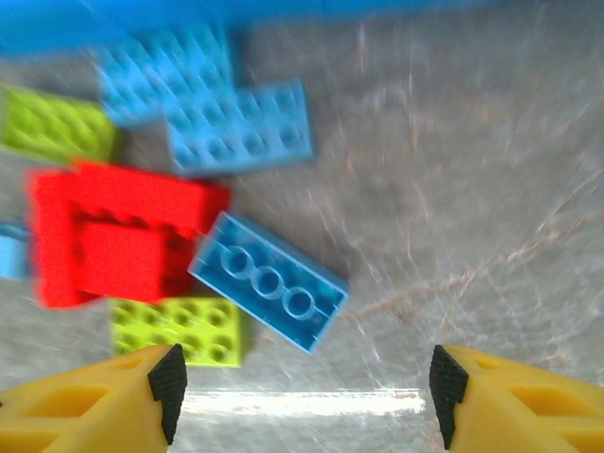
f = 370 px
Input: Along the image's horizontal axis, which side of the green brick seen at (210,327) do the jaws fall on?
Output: Right
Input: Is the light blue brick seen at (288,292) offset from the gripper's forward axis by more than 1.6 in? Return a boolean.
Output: False
